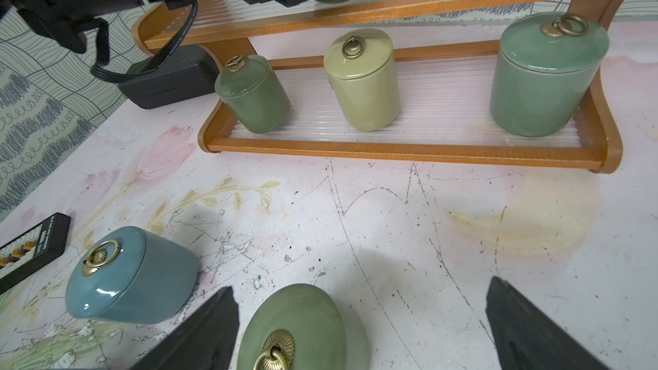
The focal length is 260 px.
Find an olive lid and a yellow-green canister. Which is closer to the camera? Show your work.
Olive lid: at (292, 338), depth: about 16.1 cm
Yellow-green canister: at (362, 84), depth: about 27.3 cm
Compare the depths: 16.1 < 27.3
Closer: olive lid
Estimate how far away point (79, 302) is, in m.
0.220
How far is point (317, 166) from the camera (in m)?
0.345
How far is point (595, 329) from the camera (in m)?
0.194
